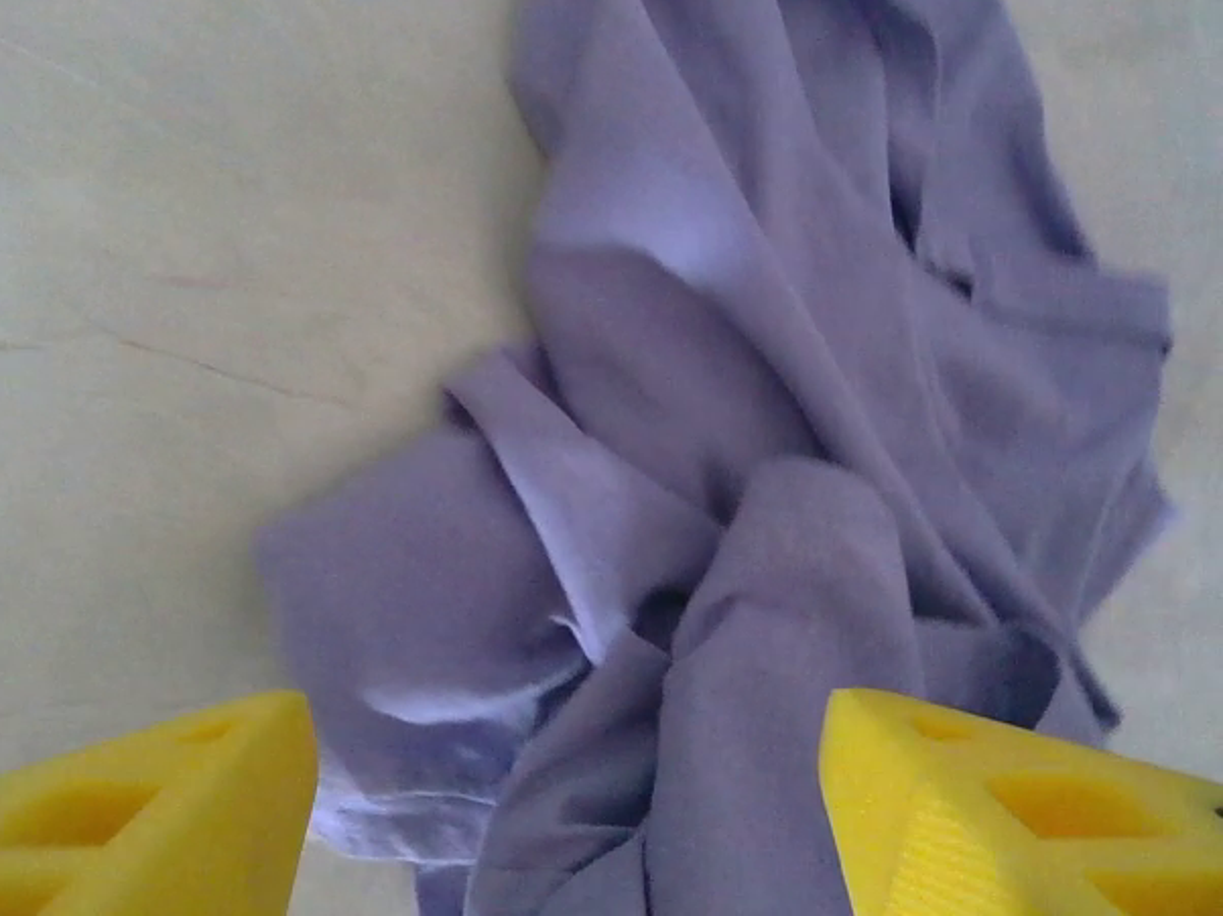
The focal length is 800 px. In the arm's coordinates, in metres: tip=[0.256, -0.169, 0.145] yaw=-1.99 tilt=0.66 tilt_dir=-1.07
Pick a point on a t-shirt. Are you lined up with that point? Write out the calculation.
T-shirt: at (797, 409)
Where the gripper would land if lowered vertically: (386, 611)
Error right in the image ~ 0.097 m
Error up in the image ~ 0.046 m
Image right, in the arm's axes = (cos(yaw), sin(yaw)) = (cos(-1.99), sin(-1.99)) = (-0.407, -0.913)
Image up, in the arm's axes = (-sin(yaw), cos(yaw)) = (0.913, -0.407)
Move = error right * image right + error up * image up = 0.097 * (-0.407, -0.913) + 0.046 * (0.913, -0.407) = (0.003, -0.107) m
New position = tip + move = (0.256, -0.169) + (0.003, -0.107) = (0.259, -0.276) m
Length of the move = sqrt(0.003**2 + (-0.107)**2) = 0.107 m
Lined up (within 0.02 m)? 0.107 >= 0.02, so no
